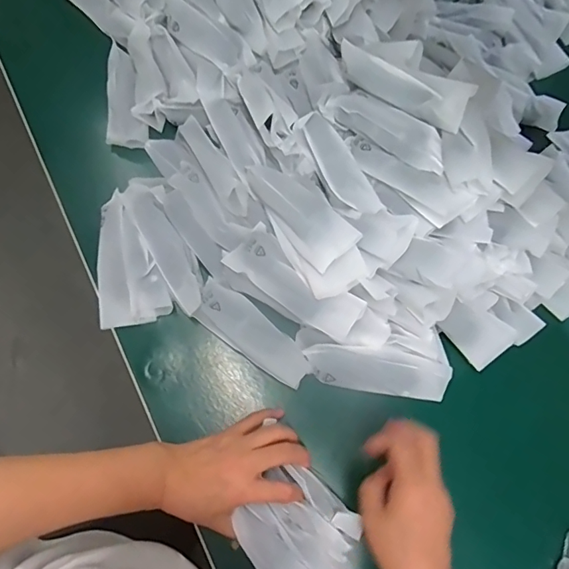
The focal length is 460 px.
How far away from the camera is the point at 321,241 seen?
459mm

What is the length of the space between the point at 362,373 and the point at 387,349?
0.122 ft

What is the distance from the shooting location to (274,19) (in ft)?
1.773

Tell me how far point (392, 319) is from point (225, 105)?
32.1 cm

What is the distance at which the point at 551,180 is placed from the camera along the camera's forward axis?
534 mm

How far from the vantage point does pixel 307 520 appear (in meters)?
0.433

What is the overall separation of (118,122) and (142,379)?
0.324 meters

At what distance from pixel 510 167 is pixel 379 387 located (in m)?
0.260

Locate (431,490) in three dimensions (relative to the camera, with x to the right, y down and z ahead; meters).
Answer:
(0.121, 0.170, 0.381)

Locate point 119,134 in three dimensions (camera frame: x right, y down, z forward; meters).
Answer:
(-0.211, -0.191, 0.588)

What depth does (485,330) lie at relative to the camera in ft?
1.625

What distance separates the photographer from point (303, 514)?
43.7 cm

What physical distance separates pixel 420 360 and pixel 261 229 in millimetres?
222

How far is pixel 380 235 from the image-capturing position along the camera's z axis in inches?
17.94

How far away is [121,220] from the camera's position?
52.9 centimetres

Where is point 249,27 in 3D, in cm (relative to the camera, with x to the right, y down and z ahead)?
(-4.3, -31.6, 56.8)

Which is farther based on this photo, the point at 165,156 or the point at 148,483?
the point at 165,156

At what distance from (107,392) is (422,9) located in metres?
1.905

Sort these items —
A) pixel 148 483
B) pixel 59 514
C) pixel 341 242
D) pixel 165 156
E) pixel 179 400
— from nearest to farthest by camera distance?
1. pixel 59 514
2. pixel 148 483
3. pixel 341 242
4. pixel 179 400
5. pixel 165 156

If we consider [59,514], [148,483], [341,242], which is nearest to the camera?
[59,514]

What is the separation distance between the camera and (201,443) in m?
0.440

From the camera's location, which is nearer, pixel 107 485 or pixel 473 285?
pixel 107 485

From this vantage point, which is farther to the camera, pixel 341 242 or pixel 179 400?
pixel 179 400
